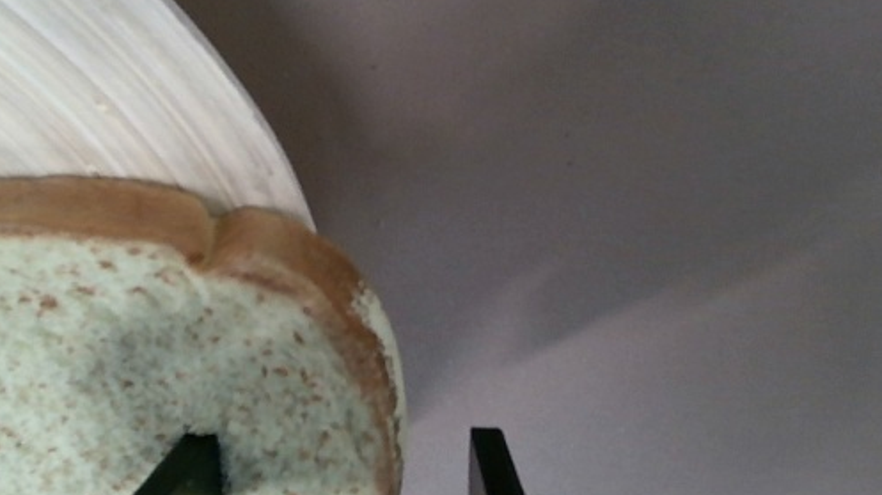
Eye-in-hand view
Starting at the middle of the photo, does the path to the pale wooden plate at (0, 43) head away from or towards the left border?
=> towards
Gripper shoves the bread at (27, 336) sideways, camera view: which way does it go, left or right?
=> left
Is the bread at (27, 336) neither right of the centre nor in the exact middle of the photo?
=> yes
